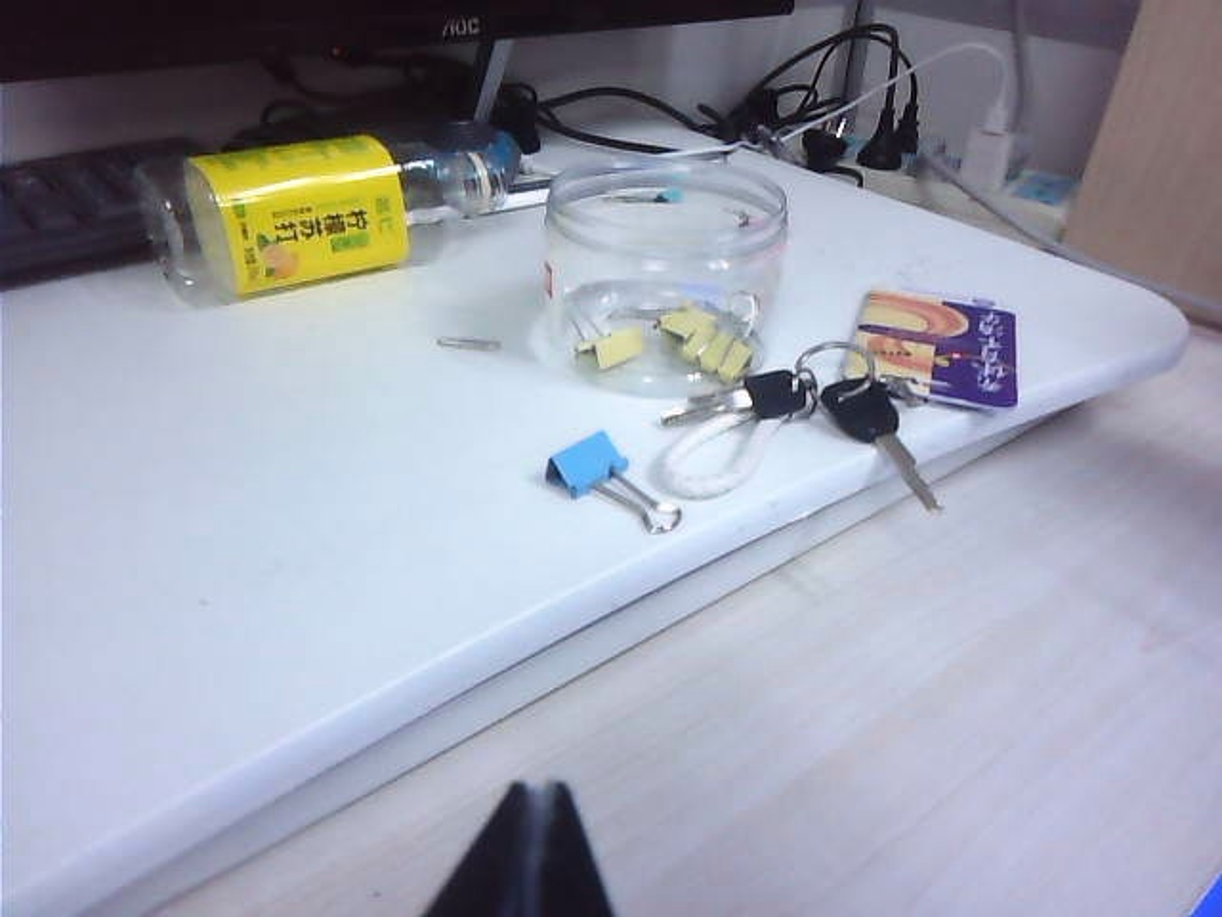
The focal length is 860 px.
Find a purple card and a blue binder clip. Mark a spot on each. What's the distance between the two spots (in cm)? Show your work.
Purple card: at (940, 348), depth ≈ 38.6 cm
Blue binder clip: at (589, 465), depth ≈ 29.6 cm
Difference across the image ≈ 16.1 cm
Depth difference = 38.6 - 29.6 = 9.0 cm
Distance = sqrt(difference across the image^2 + depth difference^2) = sqrt(16.1^2 + 9.0^2) = 18.4 cm
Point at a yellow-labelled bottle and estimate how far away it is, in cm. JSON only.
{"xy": [308, 191], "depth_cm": 39.2}
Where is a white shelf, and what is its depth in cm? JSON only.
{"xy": [231, 575], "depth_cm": 25.4}
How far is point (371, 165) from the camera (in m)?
0.408
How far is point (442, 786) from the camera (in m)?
0.267
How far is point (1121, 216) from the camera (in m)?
0.593
